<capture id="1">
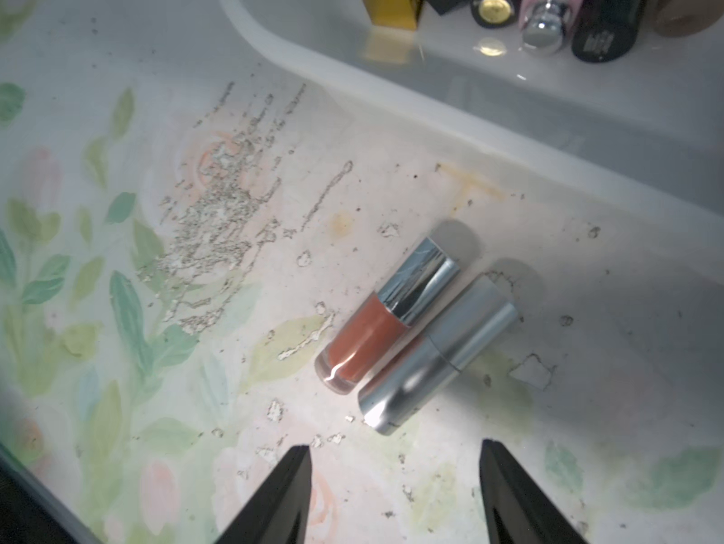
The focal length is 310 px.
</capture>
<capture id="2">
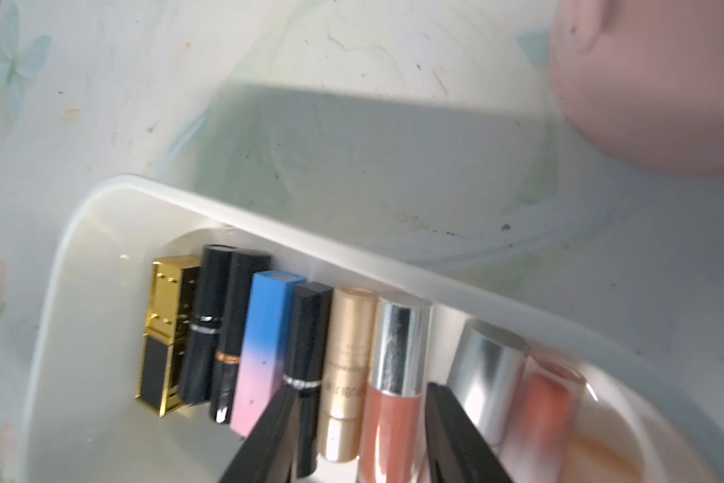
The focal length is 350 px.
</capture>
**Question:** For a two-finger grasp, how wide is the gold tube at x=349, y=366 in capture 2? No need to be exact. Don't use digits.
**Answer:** two centimetres

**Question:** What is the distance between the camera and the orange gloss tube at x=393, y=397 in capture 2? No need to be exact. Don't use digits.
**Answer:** thirteen centimetres

